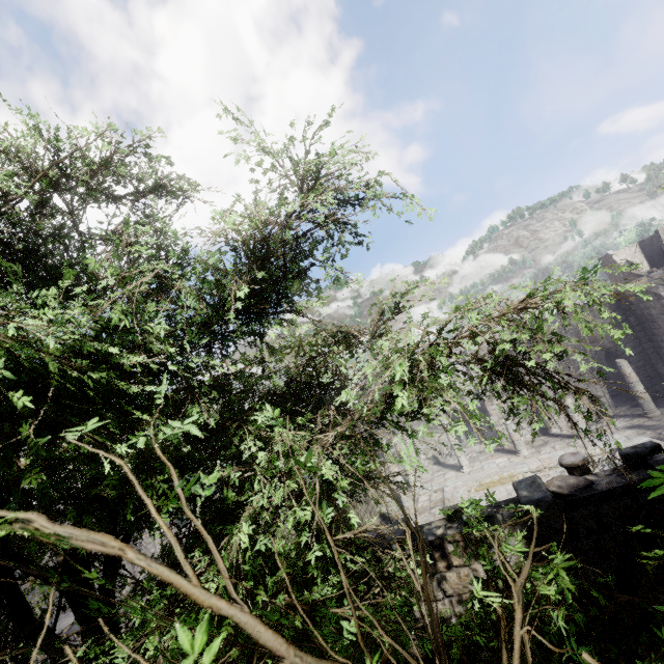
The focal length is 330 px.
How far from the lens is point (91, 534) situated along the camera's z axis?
0.78m

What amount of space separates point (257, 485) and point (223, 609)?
328 cm

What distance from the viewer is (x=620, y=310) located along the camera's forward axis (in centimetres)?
2142

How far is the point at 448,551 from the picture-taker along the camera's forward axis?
5.78m

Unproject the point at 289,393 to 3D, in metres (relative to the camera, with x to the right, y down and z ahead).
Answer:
(-0.84, 1.24, 6.66)

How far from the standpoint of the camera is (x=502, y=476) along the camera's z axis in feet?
58.0

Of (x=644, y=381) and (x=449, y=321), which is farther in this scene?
(x=644, y=381)

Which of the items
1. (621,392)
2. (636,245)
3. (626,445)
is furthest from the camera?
(636,245)

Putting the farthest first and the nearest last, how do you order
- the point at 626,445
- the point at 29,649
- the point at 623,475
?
the point at 626,445 → the point at 623,475 → the point at 29,649

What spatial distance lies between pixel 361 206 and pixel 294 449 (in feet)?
10.4

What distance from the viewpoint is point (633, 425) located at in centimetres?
1809

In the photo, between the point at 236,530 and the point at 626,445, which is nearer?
the point at 236,530

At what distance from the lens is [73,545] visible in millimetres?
680

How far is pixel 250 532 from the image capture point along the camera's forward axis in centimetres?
302

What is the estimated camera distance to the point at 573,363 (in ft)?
72.4

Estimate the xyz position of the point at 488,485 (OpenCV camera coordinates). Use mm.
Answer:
(8407, 8239, 17875)

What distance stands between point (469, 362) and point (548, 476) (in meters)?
17.2

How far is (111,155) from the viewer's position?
4086mm

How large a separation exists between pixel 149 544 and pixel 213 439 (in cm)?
3644

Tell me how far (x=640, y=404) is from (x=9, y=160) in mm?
26133

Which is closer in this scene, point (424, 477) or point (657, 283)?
point (657, 283)

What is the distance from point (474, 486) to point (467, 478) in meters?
0.85

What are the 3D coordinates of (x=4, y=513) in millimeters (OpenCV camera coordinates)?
(-733, 405, 743)
